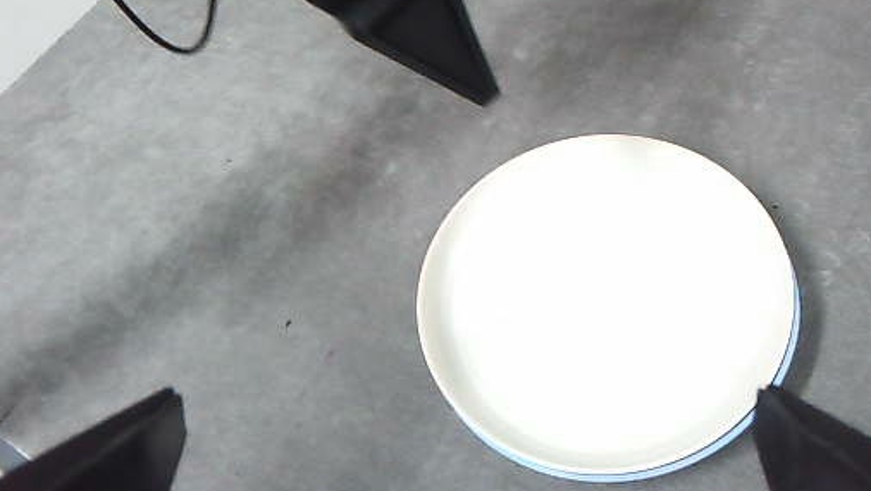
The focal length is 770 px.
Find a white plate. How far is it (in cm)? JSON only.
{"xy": [610, 295], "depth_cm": 44.6}
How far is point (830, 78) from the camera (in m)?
0.50
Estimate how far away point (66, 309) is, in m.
0.58
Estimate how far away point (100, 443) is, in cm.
10.1
